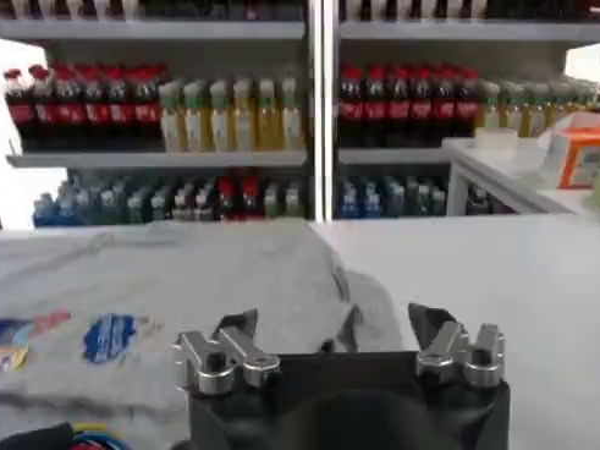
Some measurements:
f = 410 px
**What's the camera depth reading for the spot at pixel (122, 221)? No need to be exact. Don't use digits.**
One hundred thirty-four centimetres

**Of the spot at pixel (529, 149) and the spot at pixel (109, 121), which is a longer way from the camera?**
The spot at pixel (109, 121)

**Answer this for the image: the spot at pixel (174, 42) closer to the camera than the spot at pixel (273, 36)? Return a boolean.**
False

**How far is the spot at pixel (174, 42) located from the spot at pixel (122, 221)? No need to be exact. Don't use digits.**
Sixty-four centimetres

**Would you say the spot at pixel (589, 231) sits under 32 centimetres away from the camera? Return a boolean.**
False

